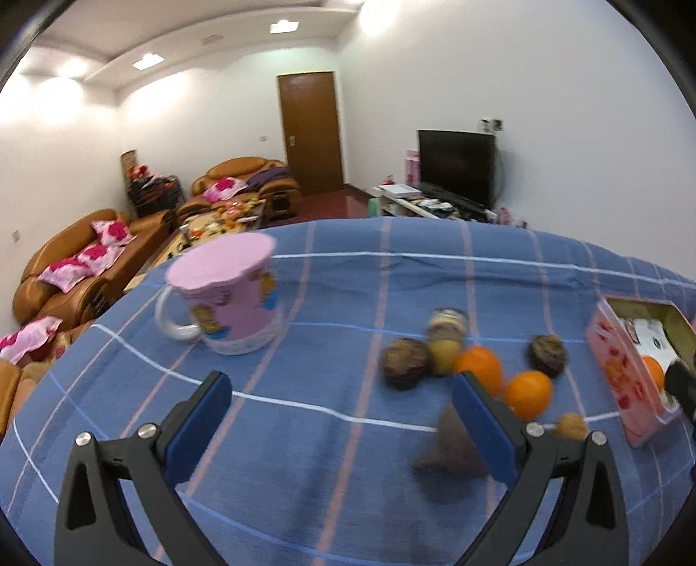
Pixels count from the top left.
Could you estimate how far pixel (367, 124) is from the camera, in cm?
283.8
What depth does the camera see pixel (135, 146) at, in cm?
269.7
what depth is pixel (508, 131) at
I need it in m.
1.075
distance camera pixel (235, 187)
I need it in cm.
291.2
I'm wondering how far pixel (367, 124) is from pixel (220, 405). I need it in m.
3.551
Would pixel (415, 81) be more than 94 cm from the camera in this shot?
yes
